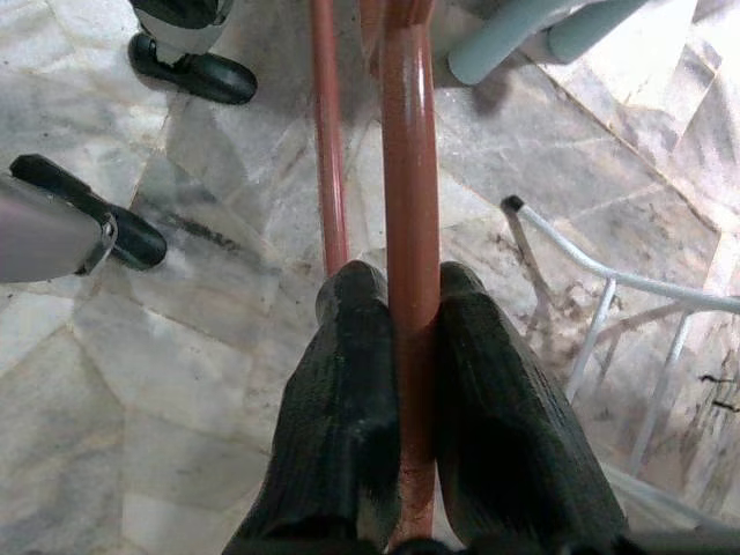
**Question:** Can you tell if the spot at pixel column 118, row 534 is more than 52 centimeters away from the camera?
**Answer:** yep

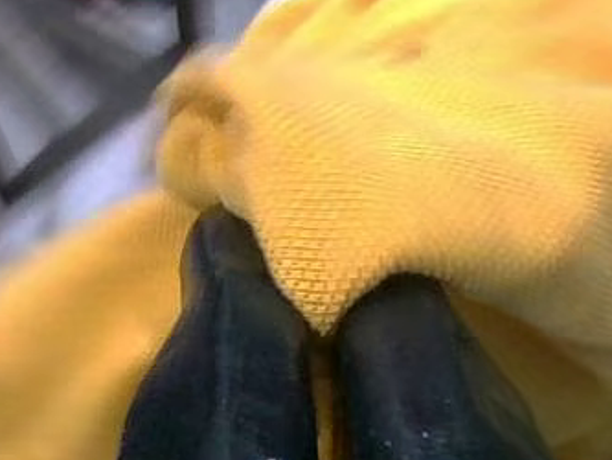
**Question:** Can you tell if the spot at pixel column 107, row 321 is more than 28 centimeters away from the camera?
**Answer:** nope

